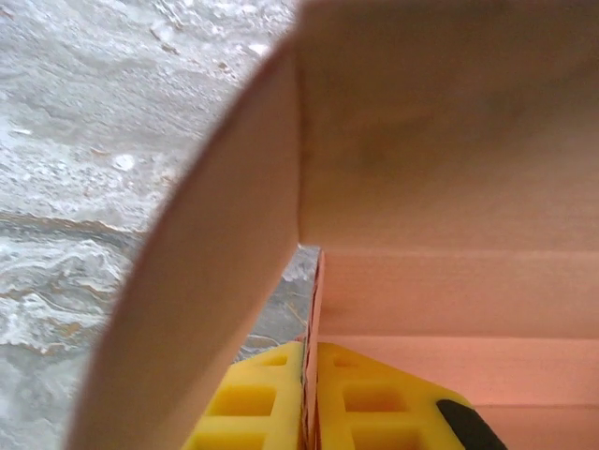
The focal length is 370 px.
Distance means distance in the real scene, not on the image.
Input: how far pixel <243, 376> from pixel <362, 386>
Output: 2.3 cm
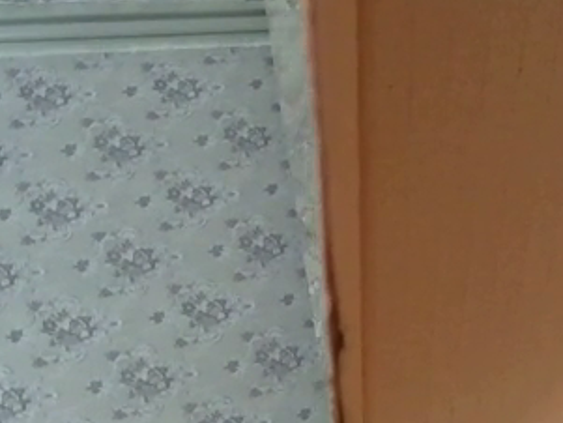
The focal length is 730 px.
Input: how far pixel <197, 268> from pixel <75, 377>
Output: 15.2 cm
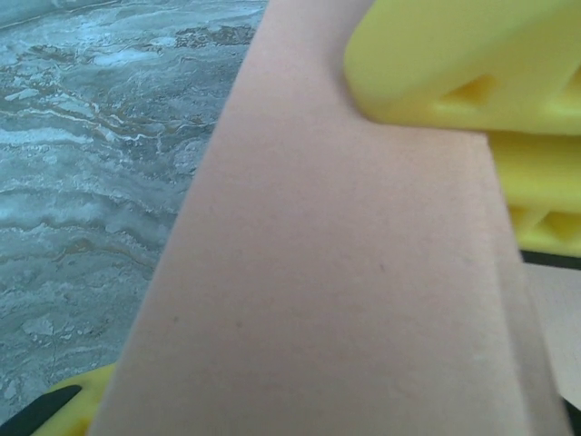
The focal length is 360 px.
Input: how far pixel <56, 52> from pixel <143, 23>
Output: 6.3 cm
